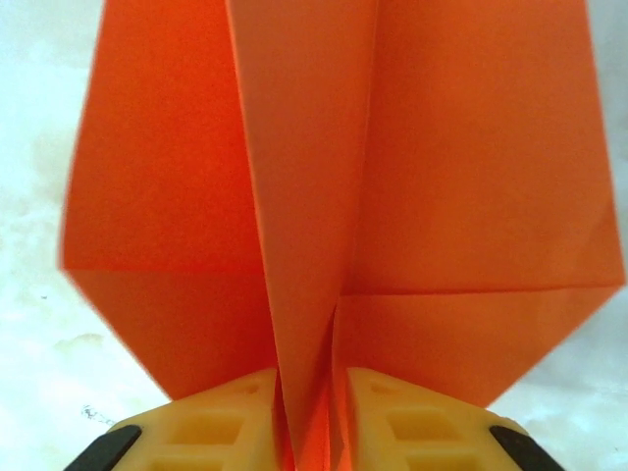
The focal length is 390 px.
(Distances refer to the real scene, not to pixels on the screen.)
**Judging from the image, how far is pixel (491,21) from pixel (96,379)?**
The straight-line distance between pixel (491,21) and pixel (96,379) is 14.5cm.

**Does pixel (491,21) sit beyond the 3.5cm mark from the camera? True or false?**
true

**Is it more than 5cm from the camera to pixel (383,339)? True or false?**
true

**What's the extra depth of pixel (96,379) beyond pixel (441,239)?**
The front-to-back separation from pixel (441,239) back to pixel (96,379) is 3.6cm.

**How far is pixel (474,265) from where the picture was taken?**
Measured from the camera, pixel (474,265) is 8.6cm away.

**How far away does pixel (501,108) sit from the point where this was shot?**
Pixel (501,108) appears at a camera distance of 7.9cm.

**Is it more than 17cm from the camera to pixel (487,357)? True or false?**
false

